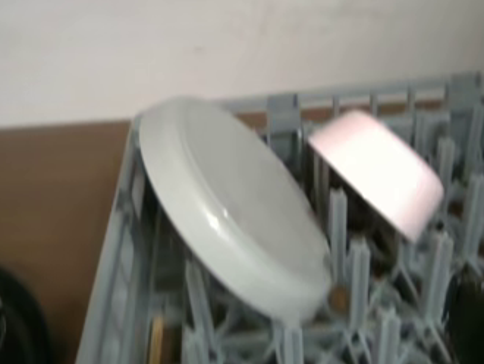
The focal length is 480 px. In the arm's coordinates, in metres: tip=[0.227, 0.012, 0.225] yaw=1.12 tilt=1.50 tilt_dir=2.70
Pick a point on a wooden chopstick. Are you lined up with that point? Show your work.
Wooden chopstick: at (156, 348)
Going straight down, the gripper lands: below the image
Gap right in the image ≈ -0.075 m
Gap up in the image ≈ 0.158 m
Image right, in the arm's axes = (cos(yaw), sin(yaw)) = (cos(1.12), sin(1.12)) = (0.436, 0.900)
Image up, in the arm's axes = (-sin(yaw), cos(yaw)) = (-0.900, 0.436)
Move = gap right × image right + gap up × image up = -0.075 × (0.436, 0.900) + 0.158 × (-0.900, 0.436) = (-0.175, 0.001) m
New position = tip + move = (0.227, 0.012) + (-0.175, 0.001) = (0.052, 0.013) m
Length of the move = √((-0.175)² + 0.001²) = 0.175 m
Lined up (within 0.02 m)? 0.175 ≥ 0.02, so no
